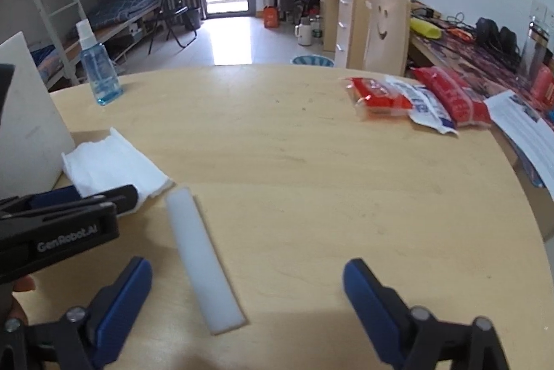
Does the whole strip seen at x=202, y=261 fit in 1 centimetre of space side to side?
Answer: no
